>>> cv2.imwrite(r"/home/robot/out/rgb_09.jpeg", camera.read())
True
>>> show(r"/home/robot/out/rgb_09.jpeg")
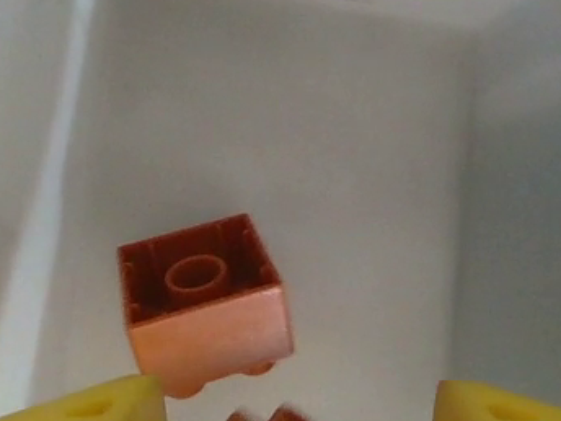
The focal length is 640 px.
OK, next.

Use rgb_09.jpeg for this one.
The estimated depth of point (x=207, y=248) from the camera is 15.2 centimeters.
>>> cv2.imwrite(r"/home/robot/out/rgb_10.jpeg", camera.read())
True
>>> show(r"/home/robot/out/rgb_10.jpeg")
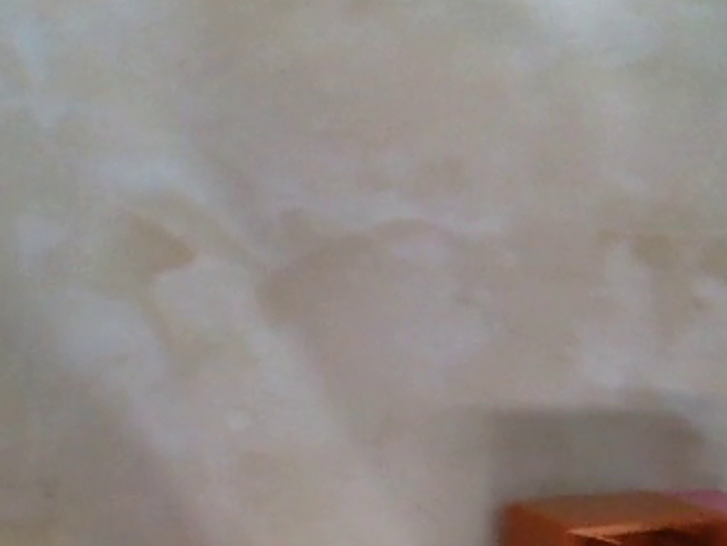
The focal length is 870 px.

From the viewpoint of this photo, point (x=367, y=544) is 14.8 centimeters away.
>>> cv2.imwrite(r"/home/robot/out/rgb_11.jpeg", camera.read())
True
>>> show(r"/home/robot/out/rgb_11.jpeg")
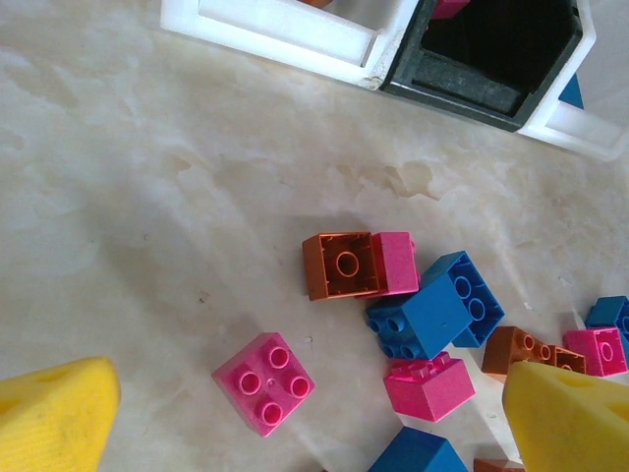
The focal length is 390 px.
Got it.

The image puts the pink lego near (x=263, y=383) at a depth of 16.5 centimeters.
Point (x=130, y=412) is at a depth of 15.8 centimeters.
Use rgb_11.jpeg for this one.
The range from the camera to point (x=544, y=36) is 25.3 centimeters.
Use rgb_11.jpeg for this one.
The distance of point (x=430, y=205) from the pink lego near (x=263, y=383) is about 16.2 centimeters.
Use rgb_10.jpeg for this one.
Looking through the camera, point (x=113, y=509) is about 13.1 centimeters away.
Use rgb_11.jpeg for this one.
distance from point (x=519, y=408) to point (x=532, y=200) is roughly 26.8 centimeters
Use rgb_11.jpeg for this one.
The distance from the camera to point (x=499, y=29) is 28.4 centimeters.
